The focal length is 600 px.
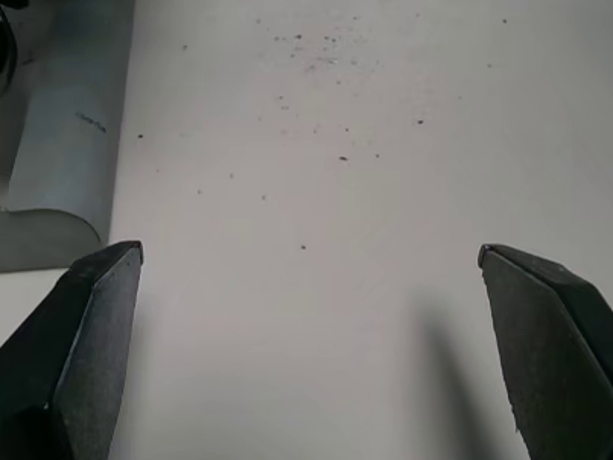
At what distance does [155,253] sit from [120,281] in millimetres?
53

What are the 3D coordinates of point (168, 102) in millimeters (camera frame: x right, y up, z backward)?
(-48, 44, -201)

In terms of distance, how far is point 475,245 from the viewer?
16.4 centimetres

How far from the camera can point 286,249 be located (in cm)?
16.3

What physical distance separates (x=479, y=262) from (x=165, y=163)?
10.0 centimetres

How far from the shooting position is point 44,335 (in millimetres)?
84

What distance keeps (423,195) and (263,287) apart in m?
0.054

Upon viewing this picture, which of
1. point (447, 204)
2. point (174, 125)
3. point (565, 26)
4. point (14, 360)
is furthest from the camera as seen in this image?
point (565, 26)

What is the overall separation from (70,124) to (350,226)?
8.2cm

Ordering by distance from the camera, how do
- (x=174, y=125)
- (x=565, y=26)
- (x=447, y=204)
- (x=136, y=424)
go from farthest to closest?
(x=565, y=26), (x=174, y=125), (x=447, y=204), (x=136, y=424)

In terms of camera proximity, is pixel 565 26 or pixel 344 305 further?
pixel 565 26

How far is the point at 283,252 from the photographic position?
163mm

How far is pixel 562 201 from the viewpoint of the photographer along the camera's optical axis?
174mm

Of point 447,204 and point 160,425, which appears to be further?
point 447,204

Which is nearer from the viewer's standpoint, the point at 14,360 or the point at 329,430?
the point at 14,360

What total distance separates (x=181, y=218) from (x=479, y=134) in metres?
0.095

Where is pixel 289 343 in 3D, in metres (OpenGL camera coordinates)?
(-0.004, -0.027, -0.146)

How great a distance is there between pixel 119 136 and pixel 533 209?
0.415ft

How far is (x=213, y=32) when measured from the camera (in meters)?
0.225

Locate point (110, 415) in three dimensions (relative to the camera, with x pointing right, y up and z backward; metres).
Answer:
(-0.033, -0.031, -0.099)

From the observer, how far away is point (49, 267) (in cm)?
15.9

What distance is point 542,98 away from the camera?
0.657 feet

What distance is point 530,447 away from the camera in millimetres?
101
